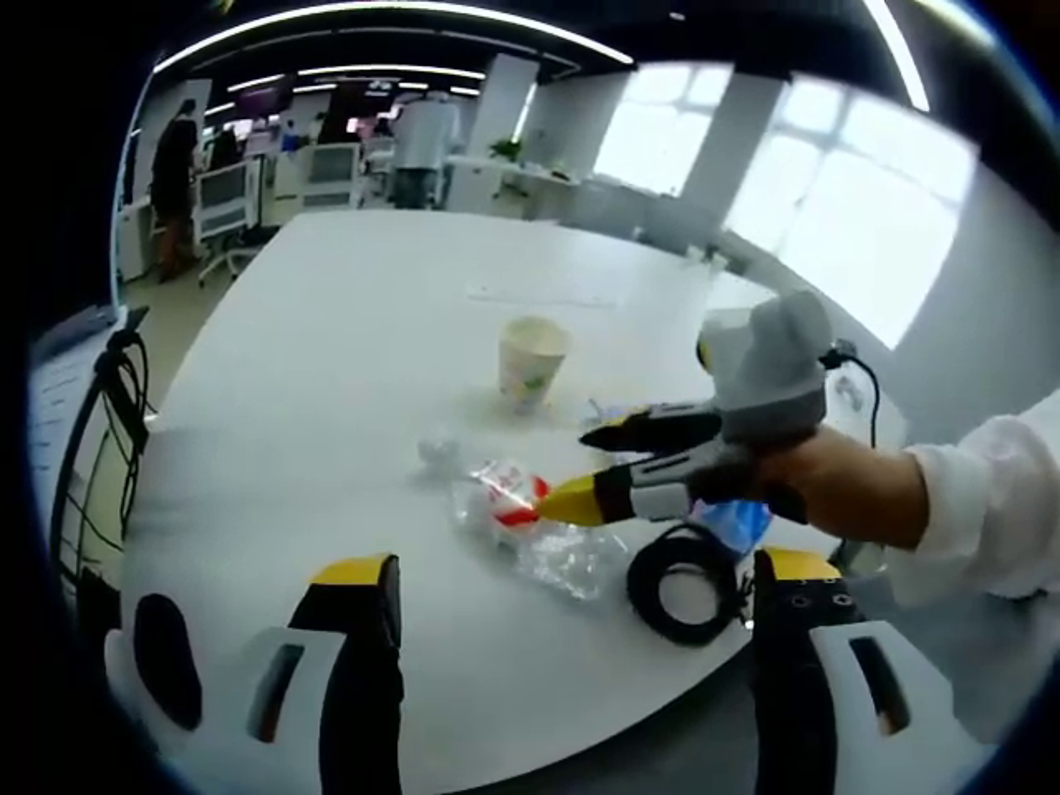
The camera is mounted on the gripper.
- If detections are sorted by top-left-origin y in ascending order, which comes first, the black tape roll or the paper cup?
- the paper cup
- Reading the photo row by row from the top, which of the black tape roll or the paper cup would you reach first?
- the paper cup
